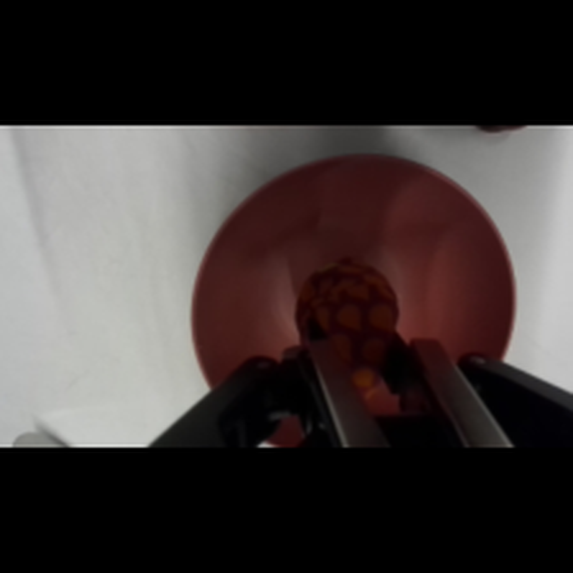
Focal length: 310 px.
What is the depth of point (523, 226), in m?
0.211
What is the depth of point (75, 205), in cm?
20.6
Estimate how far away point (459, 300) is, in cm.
19.1
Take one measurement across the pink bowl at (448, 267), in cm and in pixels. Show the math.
True span ≈ 15.7 cm
Edges: (198, 279), (506, 248)
Span in pixels = √((506 − 198)² + (279 − 248)²) = 310 px
